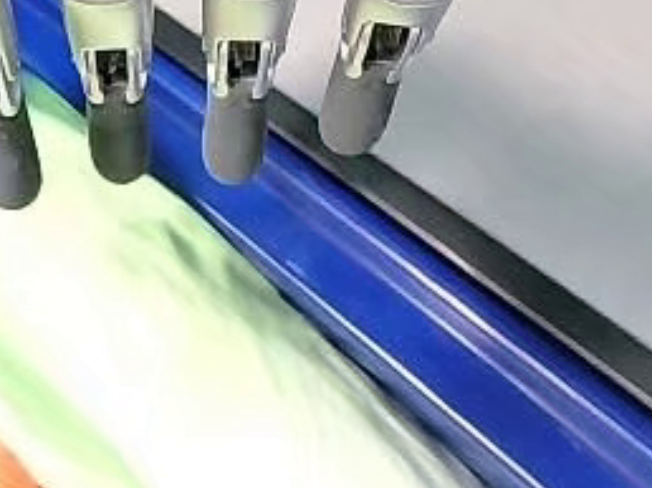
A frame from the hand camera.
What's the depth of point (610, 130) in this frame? ~222 mm
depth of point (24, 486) ~253 mm
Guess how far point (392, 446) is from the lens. ~229 mm
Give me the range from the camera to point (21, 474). ~251 mm
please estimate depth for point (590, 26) ~211 mm
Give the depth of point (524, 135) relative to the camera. ~235 mm
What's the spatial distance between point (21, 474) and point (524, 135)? ~185 mm
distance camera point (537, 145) ~235 mm
